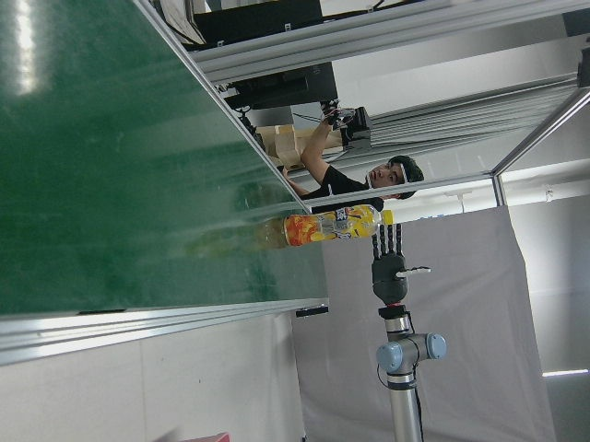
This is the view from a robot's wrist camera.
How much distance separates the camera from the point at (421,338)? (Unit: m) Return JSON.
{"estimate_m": 1.274}

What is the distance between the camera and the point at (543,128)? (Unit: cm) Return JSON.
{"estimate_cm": 125.2}

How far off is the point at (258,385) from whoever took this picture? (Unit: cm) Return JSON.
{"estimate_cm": 118.8}

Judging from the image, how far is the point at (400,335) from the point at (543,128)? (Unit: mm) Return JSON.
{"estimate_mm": 752}

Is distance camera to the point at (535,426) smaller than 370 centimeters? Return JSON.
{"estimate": true}

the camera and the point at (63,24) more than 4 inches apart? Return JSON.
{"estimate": true}

